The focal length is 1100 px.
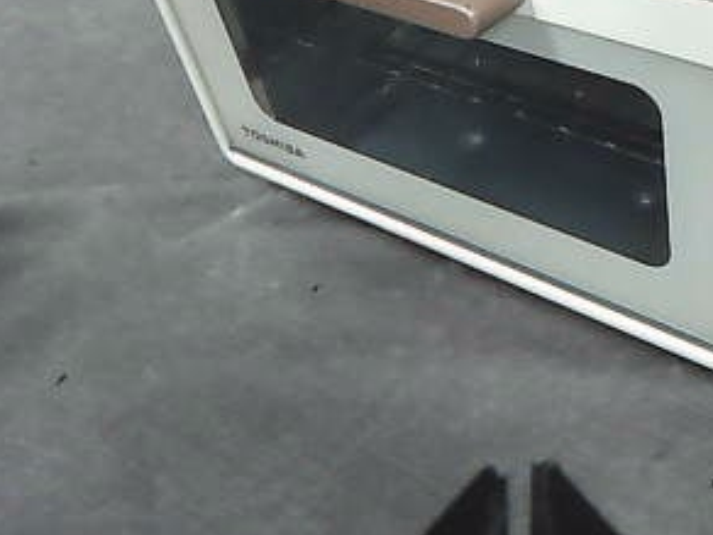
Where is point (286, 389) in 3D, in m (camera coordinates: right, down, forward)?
(-0.031, 0.055, 0.503)

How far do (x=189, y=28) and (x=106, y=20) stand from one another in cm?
25.1

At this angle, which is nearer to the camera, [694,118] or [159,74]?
[694,118]

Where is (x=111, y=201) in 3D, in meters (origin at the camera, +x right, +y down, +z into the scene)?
(-0.133, -0.037, 0.629)

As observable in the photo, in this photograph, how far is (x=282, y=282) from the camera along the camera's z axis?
0.552 metres

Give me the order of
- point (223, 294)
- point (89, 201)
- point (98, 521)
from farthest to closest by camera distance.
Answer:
point (89, 201) > point (223, 294) > point (98, 521)

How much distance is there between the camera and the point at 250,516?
46.2 cm

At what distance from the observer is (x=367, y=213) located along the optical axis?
0.543 m

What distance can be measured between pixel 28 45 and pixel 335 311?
1.156ft

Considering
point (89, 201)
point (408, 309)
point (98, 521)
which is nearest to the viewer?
point (98, 521)

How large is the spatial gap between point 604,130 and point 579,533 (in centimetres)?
36.7

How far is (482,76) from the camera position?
567mm

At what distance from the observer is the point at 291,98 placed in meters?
0.558

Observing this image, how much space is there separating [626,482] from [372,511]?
0.336ft

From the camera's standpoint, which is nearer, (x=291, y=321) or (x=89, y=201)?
(x=291, y=321)

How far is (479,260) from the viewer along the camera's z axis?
498 mm

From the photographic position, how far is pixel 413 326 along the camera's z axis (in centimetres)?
51.2

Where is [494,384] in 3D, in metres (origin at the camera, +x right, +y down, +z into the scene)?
(0.060, 0.051, 0.477)

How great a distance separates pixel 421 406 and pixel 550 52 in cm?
17.9

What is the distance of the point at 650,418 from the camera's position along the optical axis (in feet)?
1.459

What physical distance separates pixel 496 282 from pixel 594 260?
8.6 centimetres

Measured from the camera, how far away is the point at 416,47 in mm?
583

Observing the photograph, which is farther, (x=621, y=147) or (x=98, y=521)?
(x=98, y=521)
